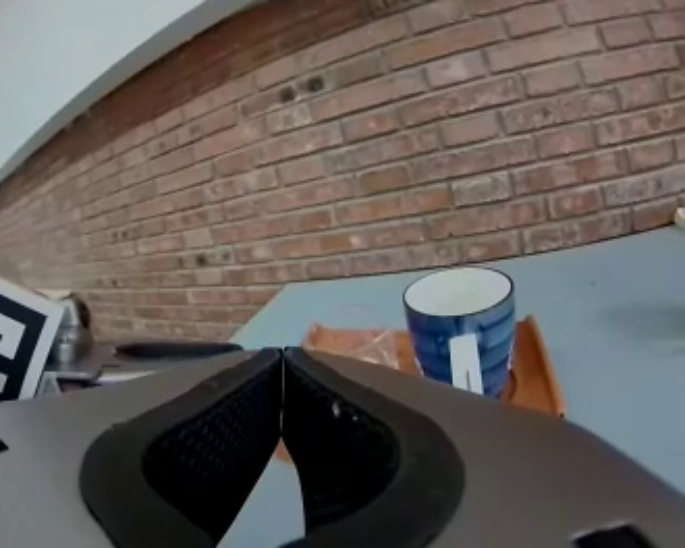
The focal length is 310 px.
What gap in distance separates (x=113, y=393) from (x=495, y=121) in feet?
2.137

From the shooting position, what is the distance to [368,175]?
0.628 metres

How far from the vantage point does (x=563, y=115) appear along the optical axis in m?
0.490

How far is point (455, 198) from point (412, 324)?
1.477 ft

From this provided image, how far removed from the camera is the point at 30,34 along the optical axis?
56.1cm

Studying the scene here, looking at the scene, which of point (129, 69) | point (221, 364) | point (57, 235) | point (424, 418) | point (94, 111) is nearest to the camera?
point (424, 418)

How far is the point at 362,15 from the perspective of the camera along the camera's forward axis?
0.496 meters

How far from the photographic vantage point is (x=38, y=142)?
80.6cm

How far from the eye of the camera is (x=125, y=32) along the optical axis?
0.486 metres

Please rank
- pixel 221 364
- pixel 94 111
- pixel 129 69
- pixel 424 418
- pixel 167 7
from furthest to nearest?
1. pixel 94 111
2. pixel 129 69
3. pixel 167 7
4. pixel 221 364
5. pixel 424 418

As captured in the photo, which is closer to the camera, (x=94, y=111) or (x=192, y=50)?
(x=192, y=50)

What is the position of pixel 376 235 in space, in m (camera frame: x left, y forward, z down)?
(-0.074, 0.675, -0.080)

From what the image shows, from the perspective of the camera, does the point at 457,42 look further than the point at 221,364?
Yes

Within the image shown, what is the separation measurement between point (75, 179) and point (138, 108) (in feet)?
1.589

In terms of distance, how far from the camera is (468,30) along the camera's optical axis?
468mm

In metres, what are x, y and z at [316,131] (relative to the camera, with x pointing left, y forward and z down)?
(0.048, 0.616, -0.297)

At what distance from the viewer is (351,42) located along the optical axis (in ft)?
1.717

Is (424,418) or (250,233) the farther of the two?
(250,233)

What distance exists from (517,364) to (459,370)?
0.382 ft

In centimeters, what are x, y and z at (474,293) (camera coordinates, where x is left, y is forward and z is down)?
(-9.3, 22.6, 1.6)

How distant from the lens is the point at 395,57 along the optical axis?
51.9 centimetres

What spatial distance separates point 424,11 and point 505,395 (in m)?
0.622

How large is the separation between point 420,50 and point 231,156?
0.488 meters
